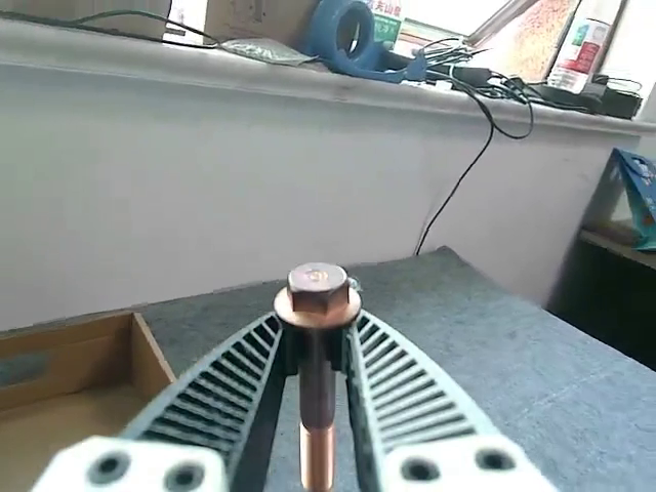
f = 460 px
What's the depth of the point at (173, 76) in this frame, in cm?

About 38.7 centimeters

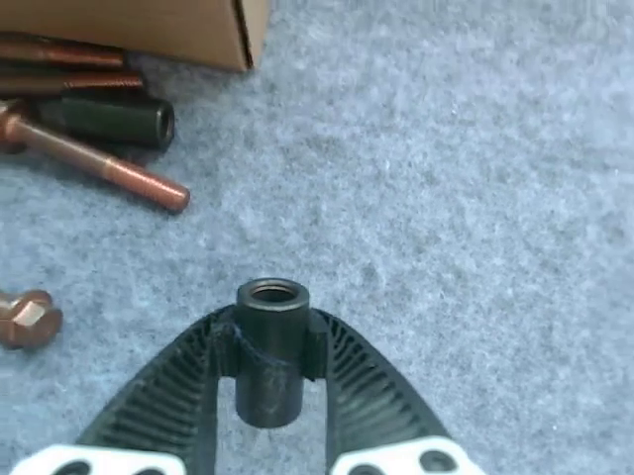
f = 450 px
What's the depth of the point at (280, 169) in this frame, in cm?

About 16.7 centimeters

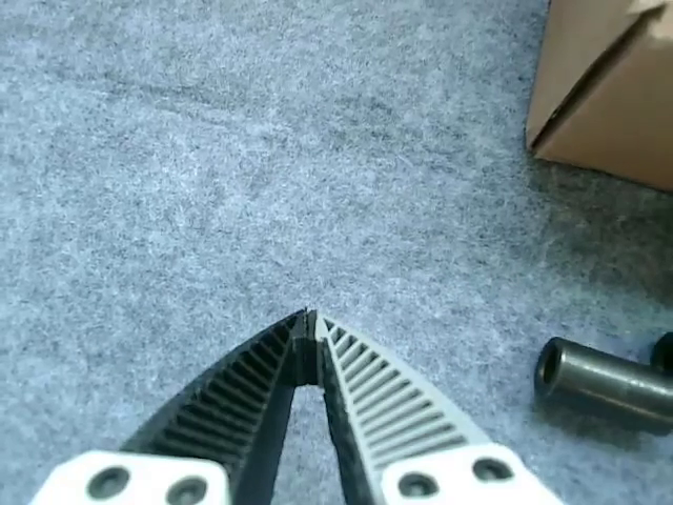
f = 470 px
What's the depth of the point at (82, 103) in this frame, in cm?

About 16.6 centimeters

